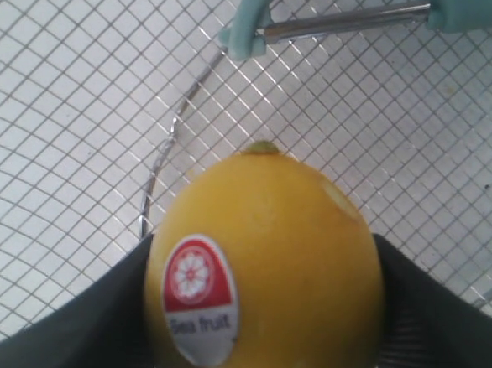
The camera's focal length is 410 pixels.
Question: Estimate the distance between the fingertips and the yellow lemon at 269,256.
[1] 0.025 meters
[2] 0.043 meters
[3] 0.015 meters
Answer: 2

